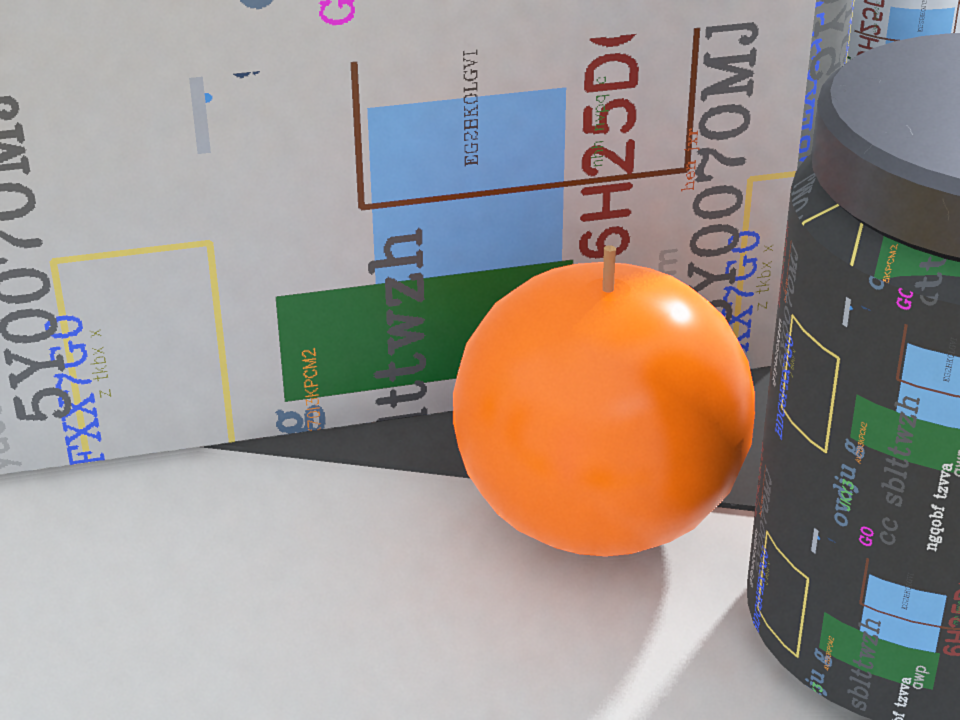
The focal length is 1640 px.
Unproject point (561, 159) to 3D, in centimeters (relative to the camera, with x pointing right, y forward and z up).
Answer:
(1.9, 38.9, 4.8)

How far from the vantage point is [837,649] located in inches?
12.64

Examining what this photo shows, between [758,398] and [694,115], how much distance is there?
8.0cm

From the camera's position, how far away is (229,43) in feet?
1.16

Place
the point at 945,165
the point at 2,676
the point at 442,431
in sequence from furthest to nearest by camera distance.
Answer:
the point at 442,431 → the point at 2,676 → the point at 945,165

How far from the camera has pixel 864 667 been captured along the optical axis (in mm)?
319

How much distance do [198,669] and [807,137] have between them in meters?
0.26

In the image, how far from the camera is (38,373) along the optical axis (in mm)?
388

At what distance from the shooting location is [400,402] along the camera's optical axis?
417 millimetres

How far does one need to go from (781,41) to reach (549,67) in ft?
0.18

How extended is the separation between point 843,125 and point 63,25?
6.49 inches

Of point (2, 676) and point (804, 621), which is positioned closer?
point (804, 621)

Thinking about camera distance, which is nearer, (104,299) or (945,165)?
(945,165)

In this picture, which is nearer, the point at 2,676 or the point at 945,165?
the point at 945,165

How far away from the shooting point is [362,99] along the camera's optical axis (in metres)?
0.37

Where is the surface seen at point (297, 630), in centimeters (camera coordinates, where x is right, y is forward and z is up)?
(-4.0, 35.8, -5.9)

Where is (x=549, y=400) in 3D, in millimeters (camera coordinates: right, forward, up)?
(14, 339, -8)

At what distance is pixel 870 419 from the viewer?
0.954 ft

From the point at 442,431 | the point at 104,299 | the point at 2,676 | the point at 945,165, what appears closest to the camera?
the point at 945,165

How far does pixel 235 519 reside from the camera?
0.39m

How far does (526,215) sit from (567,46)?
4.3 cm

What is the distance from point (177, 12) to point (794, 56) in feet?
0.47

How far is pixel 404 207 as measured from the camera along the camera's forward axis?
0.39 meters
